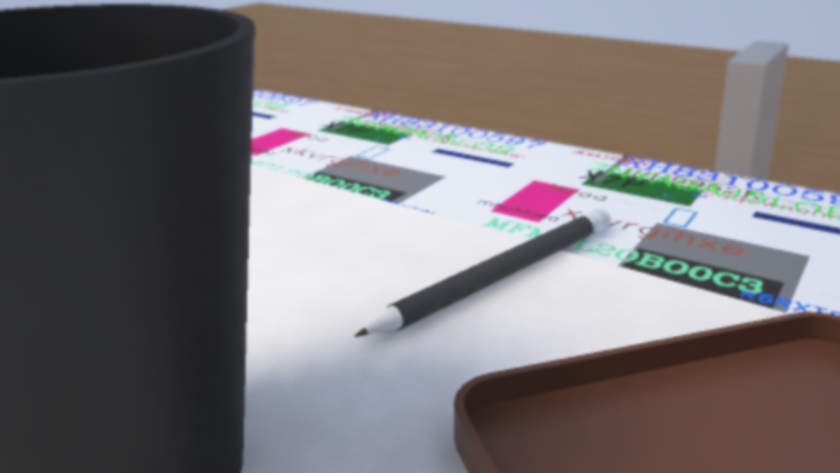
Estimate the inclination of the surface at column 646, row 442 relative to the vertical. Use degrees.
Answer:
90
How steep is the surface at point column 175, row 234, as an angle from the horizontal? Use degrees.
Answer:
83
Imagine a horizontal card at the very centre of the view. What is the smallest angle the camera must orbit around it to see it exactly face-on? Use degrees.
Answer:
65
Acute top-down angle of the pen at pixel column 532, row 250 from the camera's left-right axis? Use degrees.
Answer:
42
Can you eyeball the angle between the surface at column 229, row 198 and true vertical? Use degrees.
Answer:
7
